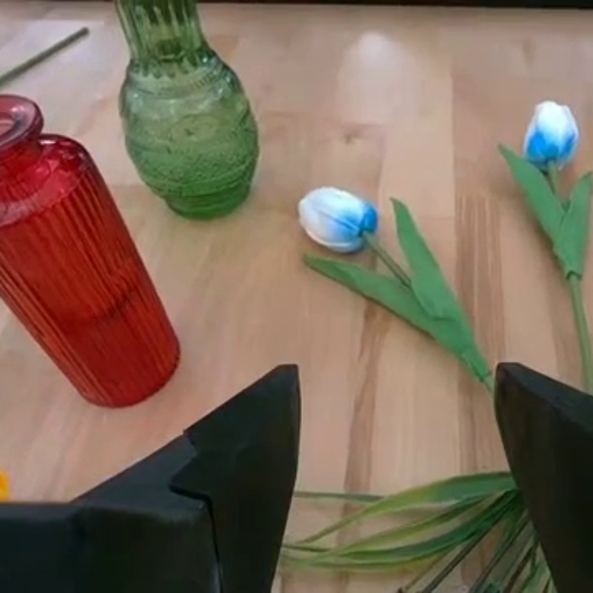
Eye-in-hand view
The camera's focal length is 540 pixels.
Input: If this photo were turned upside down, which would then appear higher in it: the green stem @ (574, 279) or the green vase @ (188, 124)?
A. the green vase
B. the green stem
Output: B
Input: If the red vase @ (23, 206) were pushed straight away from the green vase @ (188, 124), which way would it move from the camera's view, left or right?
A. right
B. left
Output: B
Input: If the red vase @ (23, 206) were pulled directly toward the thin stem @ (368, 238), would it move to the left or right in the image?
A. left
B. right
Output: B
Input: If tape were laid horizontally from the left edge of the picture, which would it reach using less tape, the green vase @ (188, 124) or the leaf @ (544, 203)?
A. the leaf
B. the green vase
Output: B
Input: Which side of the image centre is crowded by the leaf, left or right?
A. left
B. right
Output: B
Input: To shove the green stem @ (574, 279) toward the middle of the image, which side of it do you press on, left or right?
A. right
B. left
Output: A
